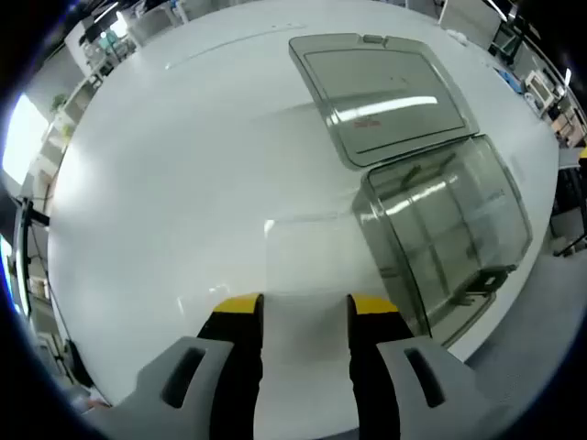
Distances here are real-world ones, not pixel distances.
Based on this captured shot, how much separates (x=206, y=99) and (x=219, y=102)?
2.4cm

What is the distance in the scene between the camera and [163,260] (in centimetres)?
13.3

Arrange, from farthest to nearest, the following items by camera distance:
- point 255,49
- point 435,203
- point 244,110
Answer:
1. point 255,49
2. point 244,110
3. point 435,203

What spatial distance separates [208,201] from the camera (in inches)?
5.85

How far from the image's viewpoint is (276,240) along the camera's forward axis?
13.8cm

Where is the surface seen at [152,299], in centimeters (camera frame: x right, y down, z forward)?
(-13.1, 7.7, 12.2)

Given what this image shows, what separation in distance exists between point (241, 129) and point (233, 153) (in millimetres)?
29

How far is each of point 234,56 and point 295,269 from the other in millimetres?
324

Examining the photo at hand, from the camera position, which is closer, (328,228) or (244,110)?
(328,228)

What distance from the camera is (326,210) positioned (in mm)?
144

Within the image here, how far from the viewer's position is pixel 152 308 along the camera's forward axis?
12.0cm

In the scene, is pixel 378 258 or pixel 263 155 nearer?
pixel 378 258

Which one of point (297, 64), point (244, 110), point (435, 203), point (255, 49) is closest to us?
point (297, 64)

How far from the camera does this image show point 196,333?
0.116m

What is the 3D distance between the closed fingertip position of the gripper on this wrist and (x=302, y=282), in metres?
0.006

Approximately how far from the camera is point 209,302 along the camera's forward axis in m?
0.124

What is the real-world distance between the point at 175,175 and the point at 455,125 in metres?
0.271

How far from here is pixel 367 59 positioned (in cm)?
11.9

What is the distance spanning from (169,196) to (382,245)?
179 mm

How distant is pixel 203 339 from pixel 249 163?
13.6 cm

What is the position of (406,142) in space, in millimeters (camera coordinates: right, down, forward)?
(76, -51, 120)

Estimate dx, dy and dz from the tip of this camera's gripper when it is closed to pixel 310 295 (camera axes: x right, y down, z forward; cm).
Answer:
(0.9, 0.6, 0.1)

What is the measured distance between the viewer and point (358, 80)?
118 millimetres

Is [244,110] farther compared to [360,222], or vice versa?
[244,110]

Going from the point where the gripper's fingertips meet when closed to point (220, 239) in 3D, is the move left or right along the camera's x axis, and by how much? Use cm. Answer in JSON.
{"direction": "left", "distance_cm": 5.8}

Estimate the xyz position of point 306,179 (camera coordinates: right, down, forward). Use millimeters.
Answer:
(5, -26, 152)

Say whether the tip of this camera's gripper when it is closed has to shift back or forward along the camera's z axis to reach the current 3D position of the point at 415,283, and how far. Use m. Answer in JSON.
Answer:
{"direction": "back", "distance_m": 0.044}
